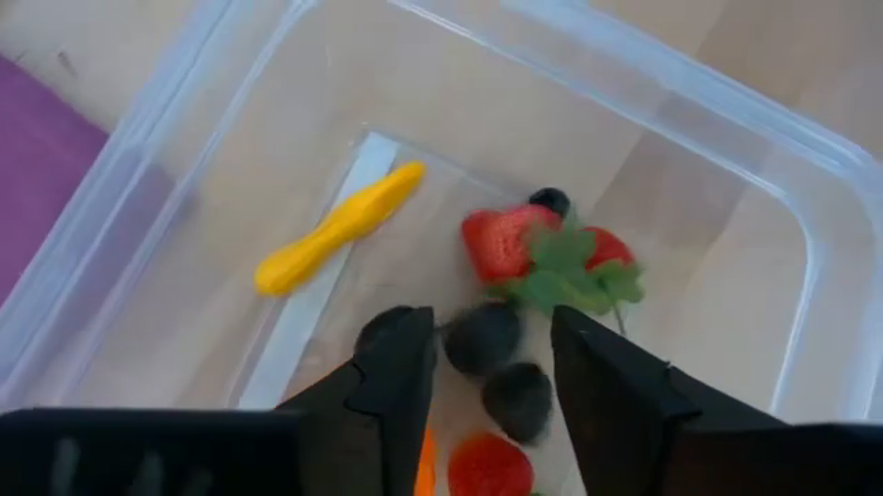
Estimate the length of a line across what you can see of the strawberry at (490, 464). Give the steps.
Actual size ~ 2.5 cm
Edge pixels: (449, 464), (529, 464)
Size in pixels = 529 - 449 = 80 px
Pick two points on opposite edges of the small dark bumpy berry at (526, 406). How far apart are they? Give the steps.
Actual size ~ 2.2 cm
Edge pixels: (498, 372), (545, 428)
Size in pixels = sqrt((545 - 498)**2 + (428 - 372)**2) = 73 px
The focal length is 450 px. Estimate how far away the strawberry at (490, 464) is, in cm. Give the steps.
Distance from the camera = focal length * actual size / size in pixels = 450 * 2.5 / 80 = 14.1 cm
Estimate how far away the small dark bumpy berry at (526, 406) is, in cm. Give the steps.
Distance from the camera = focal length * actual size / size in pixels = 450 * 2.2 / 73 = 13.6 cm
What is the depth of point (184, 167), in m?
0.10
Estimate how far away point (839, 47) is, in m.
0.19
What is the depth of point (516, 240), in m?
0.13
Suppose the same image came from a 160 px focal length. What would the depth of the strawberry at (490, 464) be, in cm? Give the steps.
Distance from the camera = focal length * actual size / size in pixels = 160 * 2.5 / 80 = 5.0 cm
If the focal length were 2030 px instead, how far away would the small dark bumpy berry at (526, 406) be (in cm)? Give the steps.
Distance from the camera = focal length * actual size / size in pixels = 2030 * 2.2 / 73 = 61.2 cm
